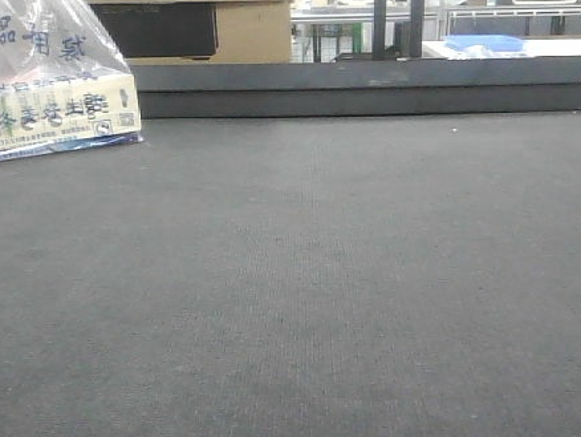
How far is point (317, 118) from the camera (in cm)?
99.5
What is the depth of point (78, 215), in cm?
59.0
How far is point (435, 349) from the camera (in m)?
0.371
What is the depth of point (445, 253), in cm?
50.2
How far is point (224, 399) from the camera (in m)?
0.330
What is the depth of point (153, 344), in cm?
38.0
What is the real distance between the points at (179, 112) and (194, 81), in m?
0.052
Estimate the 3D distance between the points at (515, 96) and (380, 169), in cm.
38.7
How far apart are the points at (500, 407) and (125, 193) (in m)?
0.468
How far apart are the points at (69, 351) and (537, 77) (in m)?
0.841
